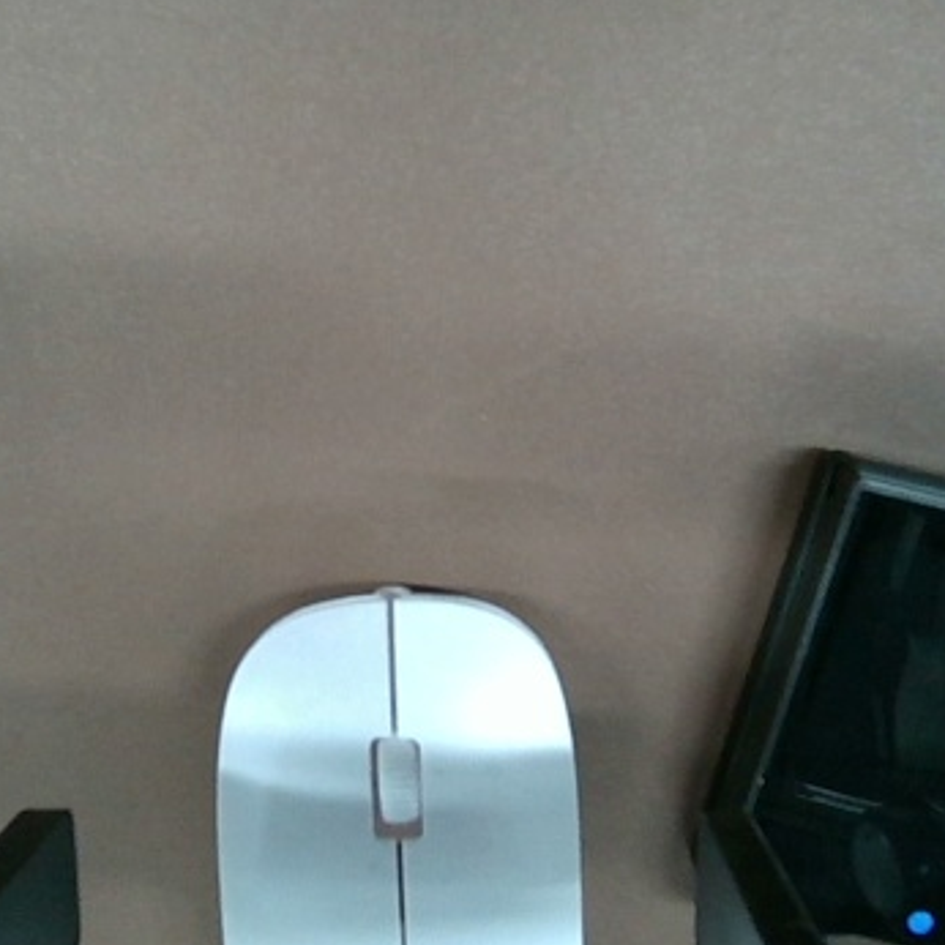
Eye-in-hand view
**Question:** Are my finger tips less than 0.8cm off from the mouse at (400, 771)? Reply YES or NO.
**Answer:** NO

